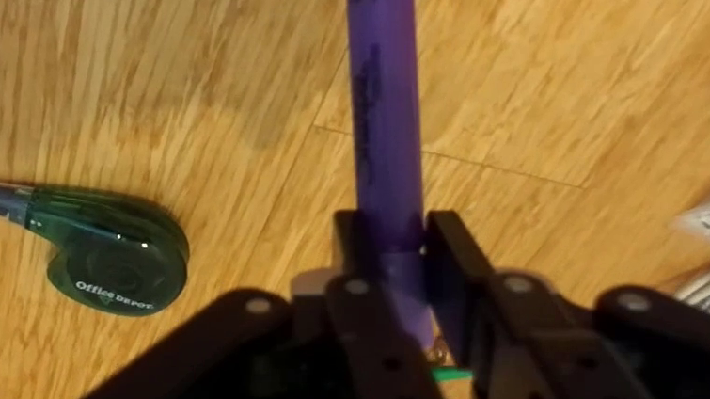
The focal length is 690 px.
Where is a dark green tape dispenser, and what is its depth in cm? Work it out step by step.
Position in the image: (108, 250)
Edges: (71, 298), (91, 189)
Apparent size = sqrt((91 - 71)^2 + (298 - 189)^2) = 111 px
Actual size ≈ 4.6 cm
Depth = focal length * actual size / apparent size = 690 * 4.6 / 111 = 28.6 cm
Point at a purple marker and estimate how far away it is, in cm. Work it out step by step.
Position in the image: (386, 57)
Edges: (353, 122), (418, 118)
Apparent size = sqrt((418 - 353)^2 + (122 - 118)^2) = 65 px
Actual size ≈ 1.6 cm
Depth = focal length * actual size / apparent size = 690 * 1.6 / 65 = 17.0 cm
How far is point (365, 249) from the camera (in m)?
0.147
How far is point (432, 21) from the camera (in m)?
0.249
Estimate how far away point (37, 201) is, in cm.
25.7
